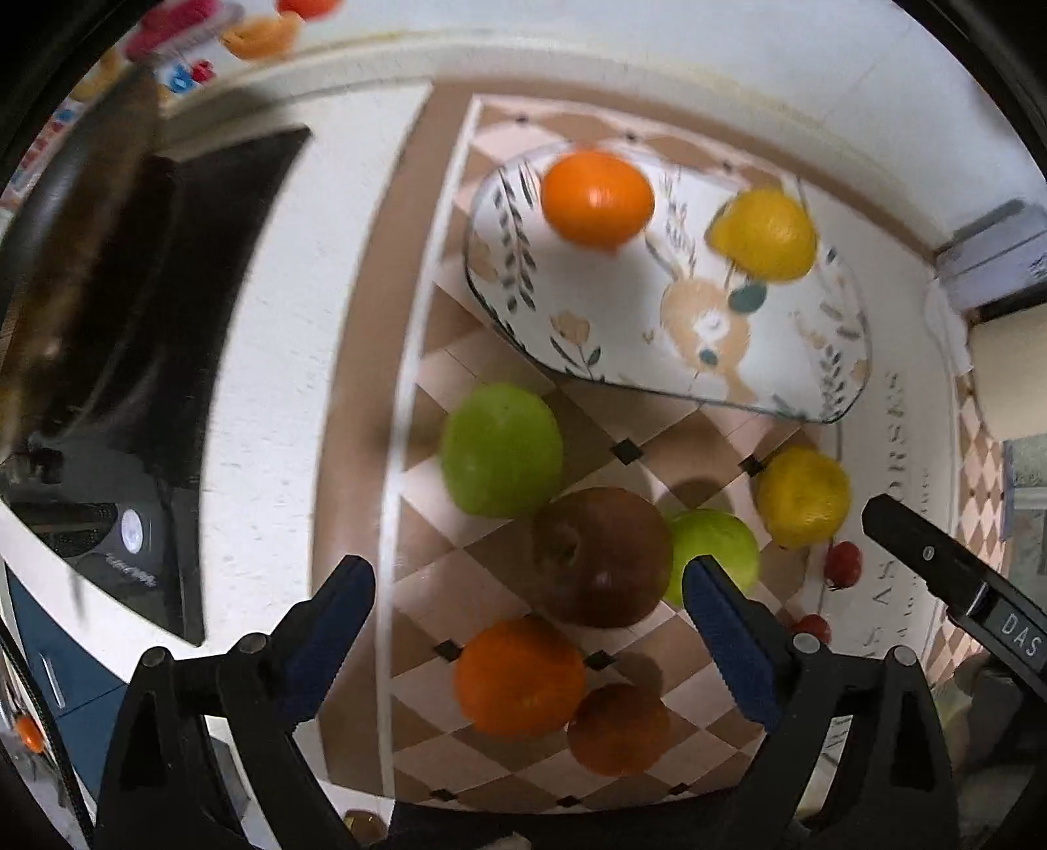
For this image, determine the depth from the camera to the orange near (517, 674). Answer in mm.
~158 millimeters.
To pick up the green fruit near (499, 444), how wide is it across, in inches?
~2.0 inches.
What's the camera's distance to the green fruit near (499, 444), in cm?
~16.2 centimeters.
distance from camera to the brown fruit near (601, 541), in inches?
~5.9 inches.
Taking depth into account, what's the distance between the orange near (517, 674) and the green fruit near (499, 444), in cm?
~10.3 centimeters.
